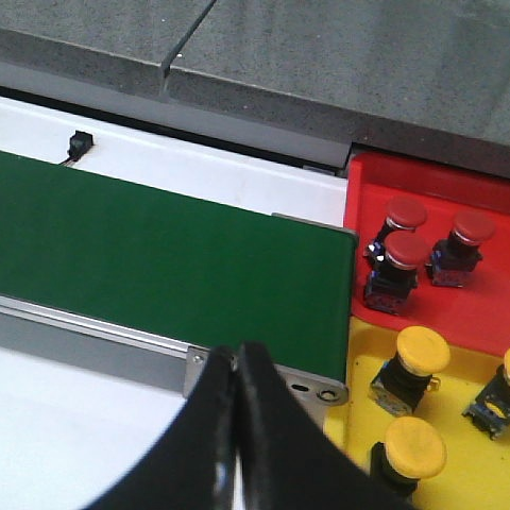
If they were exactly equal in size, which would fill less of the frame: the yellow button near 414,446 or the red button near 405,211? the red button
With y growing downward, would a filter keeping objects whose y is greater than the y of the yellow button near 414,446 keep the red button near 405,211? no
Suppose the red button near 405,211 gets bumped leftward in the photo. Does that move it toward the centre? yes
